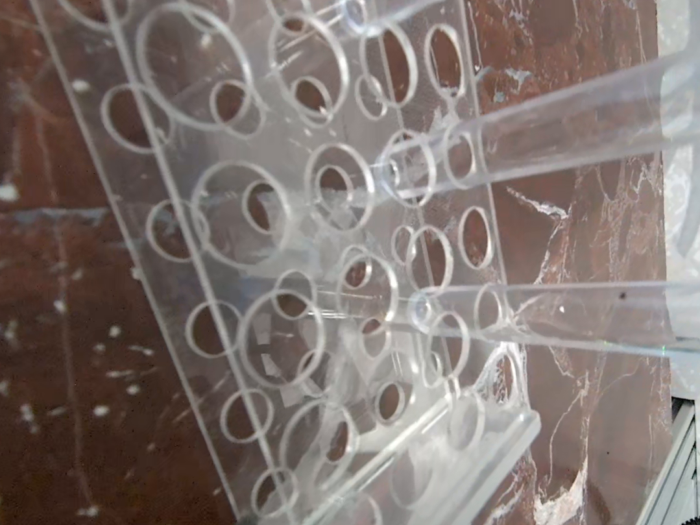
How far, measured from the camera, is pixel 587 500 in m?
0.222

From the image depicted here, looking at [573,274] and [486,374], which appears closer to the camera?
[486,374]

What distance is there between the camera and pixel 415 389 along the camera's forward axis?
13.2 centimetres

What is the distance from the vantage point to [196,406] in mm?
95

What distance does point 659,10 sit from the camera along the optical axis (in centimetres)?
36.4

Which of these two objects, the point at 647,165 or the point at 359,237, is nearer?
the point at 359,237

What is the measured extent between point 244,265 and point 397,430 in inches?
2.52

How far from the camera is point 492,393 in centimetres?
16.4

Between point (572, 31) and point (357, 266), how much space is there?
182 millimetres

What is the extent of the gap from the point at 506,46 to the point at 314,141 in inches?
4.32

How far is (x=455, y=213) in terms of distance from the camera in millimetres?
150

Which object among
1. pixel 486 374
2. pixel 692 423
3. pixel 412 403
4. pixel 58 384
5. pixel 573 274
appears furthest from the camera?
pixel 692 423

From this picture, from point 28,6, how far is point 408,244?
91 mm

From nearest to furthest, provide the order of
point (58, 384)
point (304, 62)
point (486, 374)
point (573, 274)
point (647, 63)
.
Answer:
point (58, 384) → point (304, 62) → point (486, 374) → point (573, 274) → point (647, 63)

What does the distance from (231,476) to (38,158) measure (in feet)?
0.216

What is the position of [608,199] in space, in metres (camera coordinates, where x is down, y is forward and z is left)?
(-0.036, 0.244, -0.155)

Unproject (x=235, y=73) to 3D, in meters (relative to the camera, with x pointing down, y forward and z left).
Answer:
(-0.037, 0.101, 0.022)

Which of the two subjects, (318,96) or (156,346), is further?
(318,96)

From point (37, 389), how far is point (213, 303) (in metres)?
0.031

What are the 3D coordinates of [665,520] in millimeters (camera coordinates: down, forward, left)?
(211, 325, -277)

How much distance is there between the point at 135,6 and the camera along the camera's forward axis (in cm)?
9.1

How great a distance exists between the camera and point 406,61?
137 mm

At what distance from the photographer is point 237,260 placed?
100 millimetres
